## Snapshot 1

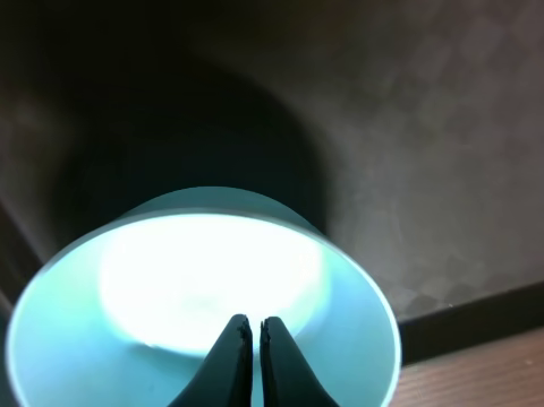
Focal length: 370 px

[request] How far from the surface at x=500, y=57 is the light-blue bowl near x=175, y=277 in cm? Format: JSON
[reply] {"value_cm": 13.9}
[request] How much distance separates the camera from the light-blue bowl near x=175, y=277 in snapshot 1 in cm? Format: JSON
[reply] {"value_cm": 13.9}
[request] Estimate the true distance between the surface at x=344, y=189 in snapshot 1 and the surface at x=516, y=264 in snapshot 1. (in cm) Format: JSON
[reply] {"value_cm": 8.9}
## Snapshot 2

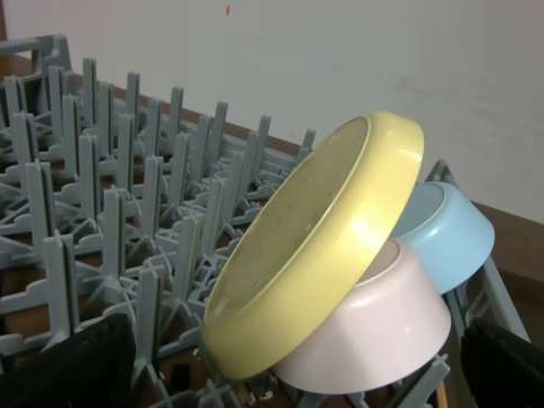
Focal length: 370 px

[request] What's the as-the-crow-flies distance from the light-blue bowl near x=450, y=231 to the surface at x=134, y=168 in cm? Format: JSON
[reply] {"value_cm": 32.3}
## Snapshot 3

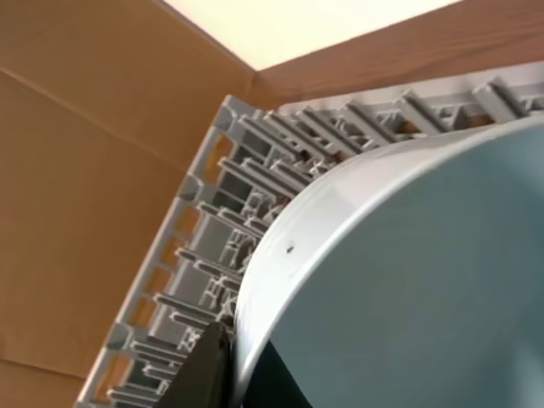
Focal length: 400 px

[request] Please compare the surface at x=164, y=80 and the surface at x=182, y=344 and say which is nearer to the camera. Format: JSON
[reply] {"value": "surface at x=182, y=344"}
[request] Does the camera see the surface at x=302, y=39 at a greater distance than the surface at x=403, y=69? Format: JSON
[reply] {"value": true}
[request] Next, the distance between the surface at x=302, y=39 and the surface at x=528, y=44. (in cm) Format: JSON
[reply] {"value_cm": 31.3}
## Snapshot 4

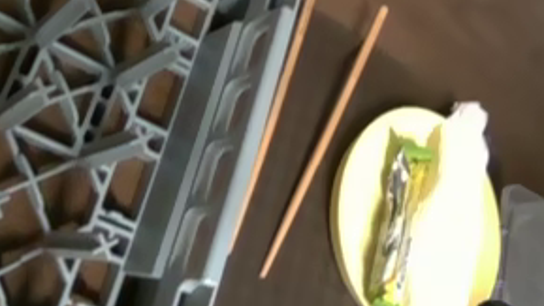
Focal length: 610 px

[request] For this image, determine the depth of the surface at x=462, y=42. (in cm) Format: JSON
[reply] {"value_cm": 60.3}
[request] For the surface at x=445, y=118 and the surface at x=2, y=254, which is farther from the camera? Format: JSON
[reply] {"value": "surface at x=445, y=118"}
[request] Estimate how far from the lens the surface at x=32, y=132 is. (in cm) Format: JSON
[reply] {"value_cm": 33.3}
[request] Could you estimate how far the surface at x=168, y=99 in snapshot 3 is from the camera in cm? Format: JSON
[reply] {"value_cm": 63.9}
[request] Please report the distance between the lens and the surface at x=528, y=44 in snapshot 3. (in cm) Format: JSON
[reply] {"value_cm": 31.8}
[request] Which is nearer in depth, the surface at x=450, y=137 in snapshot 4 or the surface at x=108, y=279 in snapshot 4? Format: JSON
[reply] {"value": "surface at x=108, y=279 in snapshot 4"}
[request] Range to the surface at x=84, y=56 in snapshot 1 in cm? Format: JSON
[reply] {"value_cm": 11.6}
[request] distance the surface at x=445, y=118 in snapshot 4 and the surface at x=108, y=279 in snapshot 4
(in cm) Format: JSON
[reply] {"value_cm": 32.0}
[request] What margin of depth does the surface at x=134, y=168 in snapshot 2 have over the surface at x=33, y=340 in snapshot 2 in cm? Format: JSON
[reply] {"value_cm": 17.8}
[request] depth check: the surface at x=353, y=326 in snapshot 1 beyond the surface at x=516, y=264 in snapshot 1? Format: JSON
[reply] {"value": false}
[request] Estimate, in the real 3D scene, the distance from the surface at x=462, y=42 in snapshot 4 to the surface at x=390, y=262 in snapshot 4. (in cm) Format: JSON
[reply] {"value_cm": 23.6}
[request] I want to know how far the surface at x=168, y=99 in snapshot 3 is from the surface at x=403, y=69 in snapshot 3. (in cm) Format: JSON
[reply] {"value_cm": 37.9}
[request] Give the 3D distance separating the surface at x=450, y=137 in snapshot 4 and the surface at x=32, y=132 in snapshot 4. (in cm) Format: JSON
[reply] {"value_cm": 34.1}
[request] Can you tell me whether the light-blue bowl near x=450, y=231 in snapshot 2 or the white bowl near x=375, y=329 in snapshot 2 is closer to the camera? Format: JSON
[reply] {"value": "white bowl"}
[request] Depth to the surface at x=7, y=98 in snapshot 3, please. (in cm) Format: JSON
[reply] {"value_cm": 51.7}
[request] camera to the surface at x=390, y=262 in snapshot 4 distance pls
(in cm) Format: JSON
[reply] {"value_cm": 49.5}
